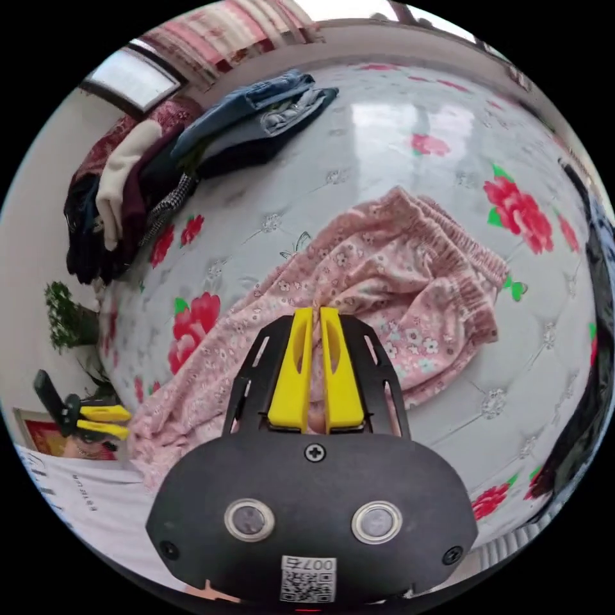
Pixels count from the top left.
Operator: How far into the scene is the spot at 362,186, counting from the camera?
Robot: About 7.6 inches from the camera.
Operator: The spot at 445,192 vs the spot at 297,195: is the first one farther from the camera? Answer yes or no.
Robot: No.
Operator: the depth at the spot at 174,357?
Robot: It's 10.7 inches away.
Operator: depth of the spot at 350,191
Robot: The spot at 350,191 sits about 7.8 inches away.
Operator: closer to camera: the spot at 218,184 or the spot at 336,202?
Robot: That's the spot at 336,202.
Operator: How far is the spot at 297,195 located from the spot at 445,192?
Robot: Estimated: 7.9 inches.
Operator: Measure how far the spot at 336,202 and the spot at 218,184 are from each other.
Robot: They're about 12.1 inches apart.
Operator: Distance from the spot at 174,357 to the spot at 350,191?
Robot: Straight line: 15.2 inches.
